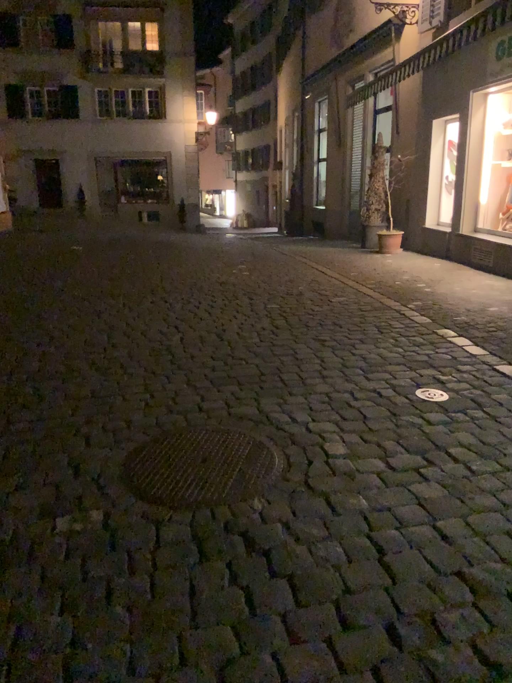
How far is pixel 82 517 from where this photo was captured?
7.07ft

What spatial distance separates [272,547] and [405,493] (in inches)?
26.6

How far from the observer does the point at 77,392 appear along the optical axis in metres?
3.37

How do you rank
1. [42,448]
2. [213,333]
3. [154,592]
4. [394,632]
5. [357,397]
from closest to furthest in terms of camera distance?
[394,632] < [154,592] < [42,448] < [357,397] < [213,333]

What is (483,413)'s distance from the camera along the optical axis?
3154 millimetres

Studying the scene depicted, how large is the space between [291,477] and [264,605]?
73cm

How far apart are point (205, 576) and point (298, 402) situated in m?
1.50

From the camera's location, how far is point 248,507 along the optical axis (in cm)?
222

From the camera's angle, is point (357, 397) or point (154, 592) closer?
point (154, 592)

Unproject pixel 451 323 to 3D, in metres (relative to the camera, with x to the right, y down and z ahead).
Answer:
(1.70, -0.10, 4.90)

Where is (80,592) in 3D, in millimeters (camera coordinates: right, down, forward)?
(-557, 822, 1796)

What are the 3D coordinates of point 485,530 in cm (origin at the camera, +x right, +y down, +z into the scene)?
(86, 73, 210)

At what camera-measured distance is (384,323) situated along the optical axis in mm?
4961

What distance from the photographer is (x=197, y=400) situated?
10.7 feet

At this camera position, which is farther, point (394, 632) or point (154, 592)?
point (154, 592)

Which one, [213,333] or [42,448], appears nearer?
[42,448]

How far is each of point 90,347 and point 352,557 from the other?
9.47 ft

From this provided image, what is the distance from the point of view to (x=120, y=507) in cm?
223

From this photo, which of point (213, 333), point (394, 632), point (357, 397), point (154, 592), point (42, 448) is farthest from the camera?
point (213, 333)

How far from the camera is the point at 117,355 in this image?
13.4ft

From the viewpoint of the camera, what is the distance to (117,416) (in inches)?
120

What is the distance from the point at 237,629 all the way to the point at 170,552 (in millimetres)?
403

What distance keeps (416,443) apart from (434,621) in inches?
46.8
